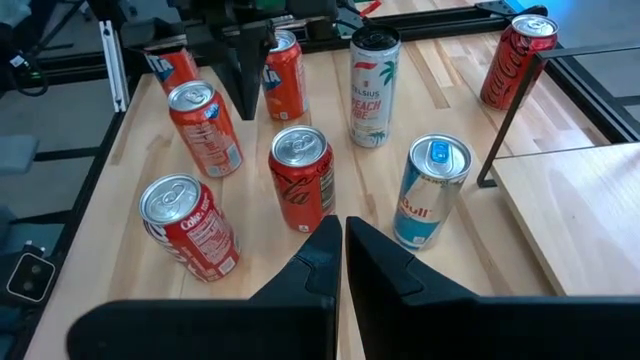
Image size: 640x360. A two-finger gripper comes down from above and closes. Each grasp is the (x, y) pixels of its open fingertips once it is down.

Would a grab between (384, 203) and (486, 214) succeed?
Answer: No

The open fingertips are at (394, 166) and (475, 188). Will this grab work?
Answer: Yes

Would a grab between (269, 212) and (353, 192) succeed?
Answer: No

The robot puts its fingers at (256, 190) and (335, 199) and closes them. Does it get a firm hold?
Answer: No

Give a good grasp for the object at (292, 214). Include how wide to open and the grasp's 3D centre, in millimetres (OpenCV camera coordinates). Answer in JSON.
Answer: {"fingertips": [[261, 176], [343, 161]], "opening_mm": 85, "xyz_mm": [-16, -11, 332]}

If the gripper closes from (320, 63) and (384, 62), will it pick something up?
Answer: No

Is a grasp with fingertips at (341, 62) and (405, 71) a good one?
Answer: Yes

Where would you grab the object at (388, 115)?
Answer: [[342, 60], [407, 61]]

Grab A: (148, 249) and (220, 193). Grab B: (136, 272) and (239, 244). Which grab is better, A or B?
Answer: A

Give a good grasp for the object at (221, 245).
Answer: [[144, 247], [224, 193]]

